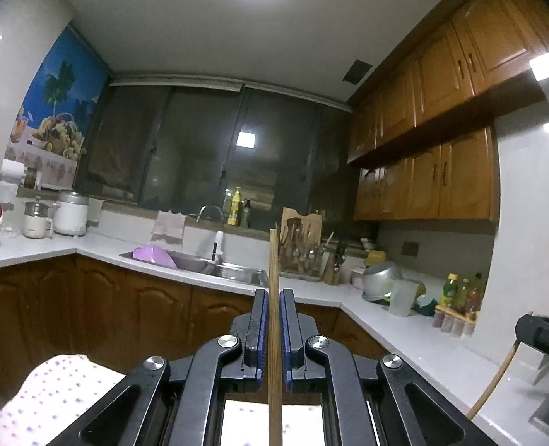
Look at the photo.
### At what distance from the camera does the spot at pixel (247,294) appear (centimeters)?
I'd estimate 104 cm.

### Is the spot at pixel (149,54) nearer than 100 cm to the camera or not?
Nope

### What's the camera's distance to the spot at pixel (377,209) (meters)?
1.44 m, roughly.

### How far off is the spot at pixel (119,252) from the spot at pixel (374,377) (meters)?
About 1.40 m, straight-line.

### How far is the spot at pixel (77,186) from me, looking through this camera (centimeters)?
Somewhere near 155 cm.

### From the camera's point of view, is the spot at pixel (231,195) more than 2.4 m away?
Nope

